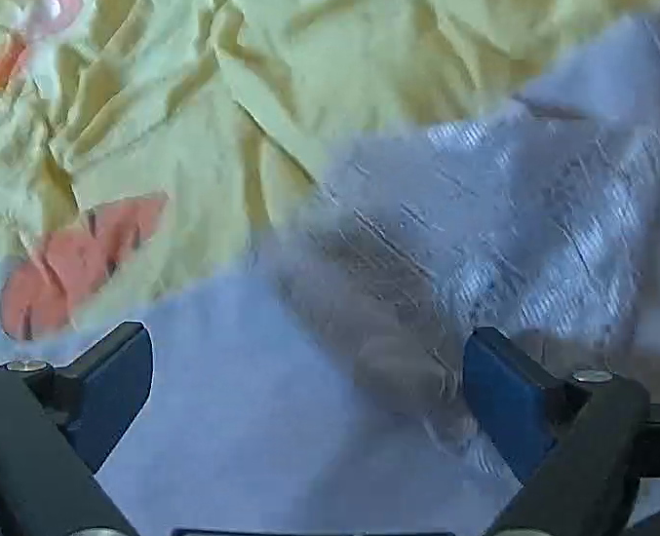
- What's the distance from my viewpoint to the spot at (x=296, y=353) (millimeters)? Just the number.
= 187
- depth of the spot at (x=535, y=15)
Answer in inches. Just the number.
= 8.3
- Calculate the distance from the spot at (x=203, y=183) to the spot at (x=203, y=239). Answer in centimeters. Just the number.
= 2.5
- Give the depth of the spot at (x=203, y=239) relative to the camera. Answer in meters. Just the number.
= 0.233
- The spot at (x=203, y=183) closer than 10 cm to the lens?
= No
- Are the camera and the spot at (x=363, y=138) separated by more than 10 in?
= No
